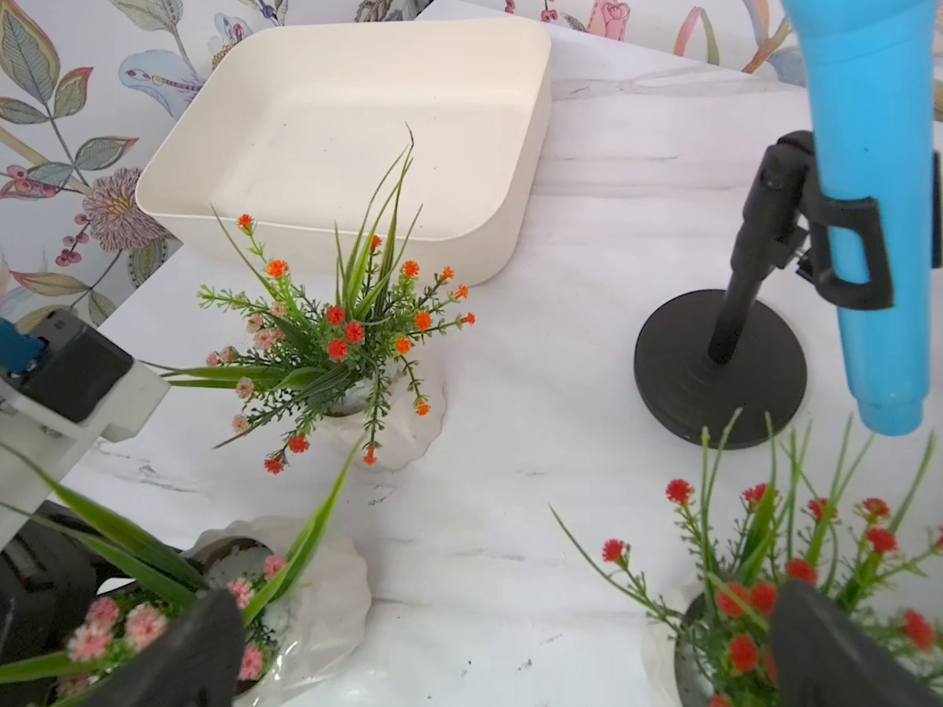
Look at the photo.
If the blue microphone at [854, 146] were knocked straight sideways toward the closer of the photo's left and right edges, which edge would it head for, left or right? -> right
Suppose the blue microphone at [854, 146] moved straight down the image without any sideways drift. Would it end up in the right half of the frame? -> yes
